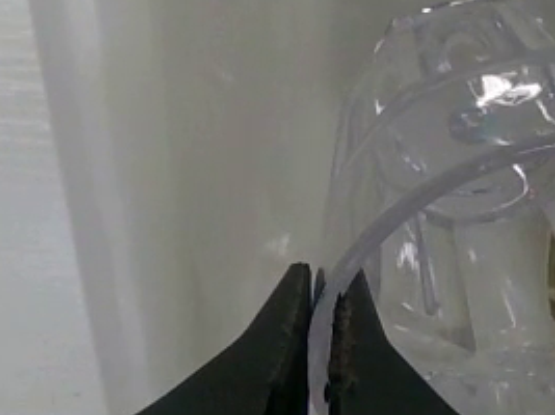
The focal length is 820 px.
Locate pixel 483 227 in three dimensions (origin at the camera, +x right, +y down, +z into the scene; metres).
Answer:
(0.056, 0.005, 0.218)

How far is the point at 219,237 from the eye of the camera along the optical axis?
263 mm

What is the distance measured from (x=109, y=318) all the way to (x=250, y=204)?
6.5 cm

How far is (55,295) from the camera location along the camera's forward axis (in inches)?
10.93

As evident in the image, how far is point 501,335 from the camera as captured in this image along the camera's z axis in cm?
21.4

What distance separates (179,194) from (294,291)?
0.136m

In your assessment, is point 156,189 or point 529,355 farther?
point 156,189

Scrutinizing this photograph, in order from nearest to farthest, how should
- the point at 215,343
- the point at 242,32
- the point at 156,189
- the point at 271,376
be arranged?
the point at 271,376, the point at 242,32, the point at 156,189, the point at 215,343

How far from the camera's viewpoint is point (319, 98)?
0.239m

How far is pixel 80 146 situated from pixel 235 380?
17.5 centimetres

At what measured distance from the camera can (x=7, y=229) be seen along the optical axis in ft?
0.882

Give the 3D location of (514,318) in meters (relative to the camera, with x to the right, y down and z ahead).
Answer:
(0.064, 0.030, 0.215)

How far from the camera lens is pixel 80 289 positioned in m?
0.276

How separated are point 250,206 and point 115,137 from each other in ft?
0.150

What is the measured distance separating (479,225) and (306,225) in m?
0.060

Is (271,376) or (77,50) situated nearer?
(271,376)

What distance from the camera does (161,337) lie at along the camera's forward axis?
0.281 metres

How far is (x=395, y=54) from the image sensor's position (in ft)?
0.721

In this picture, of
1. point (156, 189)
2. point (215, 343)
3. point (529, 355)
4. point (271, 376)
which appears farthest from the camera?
point (215, 343)

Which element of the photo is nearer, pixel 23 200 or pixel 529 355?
pixel 529 355

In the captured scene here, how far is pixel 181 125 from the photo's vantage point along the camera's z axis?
248 millimetres

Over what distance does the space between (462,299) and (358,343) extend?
11.9cm

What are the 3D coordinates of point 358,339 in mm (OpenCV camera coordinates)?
(11, 17, 105)
